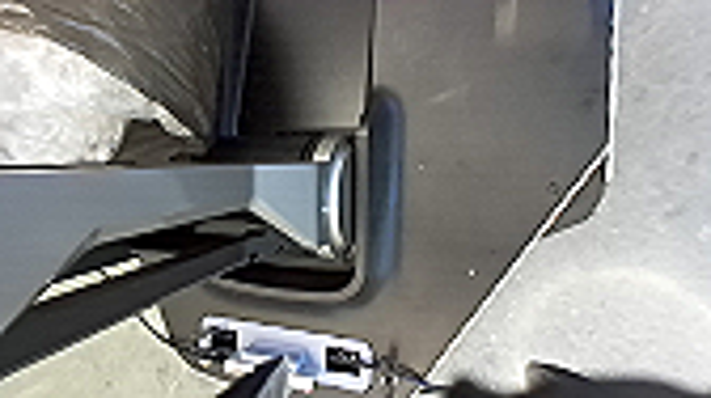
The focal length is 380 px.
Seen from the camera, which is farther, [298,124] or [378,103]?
[298,124]

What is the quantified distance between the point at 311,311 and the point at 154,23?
12.44 inches

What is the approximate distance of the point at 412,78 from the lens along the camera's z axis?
0.40 metres

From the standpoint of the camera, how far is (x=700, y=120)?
552 mm

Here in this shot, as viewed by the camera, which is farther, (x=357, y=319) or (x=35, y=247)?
(x=357, y=319)

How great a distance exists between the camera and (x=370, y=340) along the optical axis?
16.00 inches

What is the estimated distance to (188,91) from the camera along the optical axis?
327 mm

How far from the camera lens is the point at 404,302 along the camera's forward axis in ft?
1.28

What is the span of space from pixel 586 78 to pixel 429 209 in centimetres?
18.3

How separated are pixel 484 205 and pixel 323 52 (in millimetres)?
260

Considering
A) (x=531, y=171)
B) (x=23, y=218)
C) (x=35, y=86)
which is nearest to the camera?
(x=23, y=218)

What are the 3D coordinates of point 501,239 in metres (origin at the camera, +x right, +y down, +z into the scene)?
(0.140, 0.039, 0.364)

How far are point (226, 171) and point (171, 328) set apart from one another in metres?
0.40

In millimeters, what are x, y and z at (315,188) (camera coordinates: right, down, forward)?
(-32, -9, 312)

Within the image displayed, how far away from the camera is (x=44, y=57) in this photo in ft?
0.76

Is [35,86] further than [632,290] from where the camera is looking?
No

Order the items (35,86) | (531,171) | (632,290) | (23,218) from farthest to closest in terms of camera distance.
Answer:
(632,290)
(531,171)
(35,86)
(23,218)

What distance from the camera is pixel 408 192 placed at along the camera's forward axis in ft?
1.27

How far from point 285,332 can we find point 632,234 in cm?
54.3

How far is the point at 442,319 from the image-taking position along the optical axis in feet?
1.25

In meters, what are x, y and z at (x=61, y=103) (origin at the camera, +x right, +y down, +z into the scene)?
(-0.188, -0.061, 0.244)

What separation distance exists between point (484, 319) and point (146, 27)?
2.115 ft

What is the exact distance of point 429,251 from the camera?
1.253ft
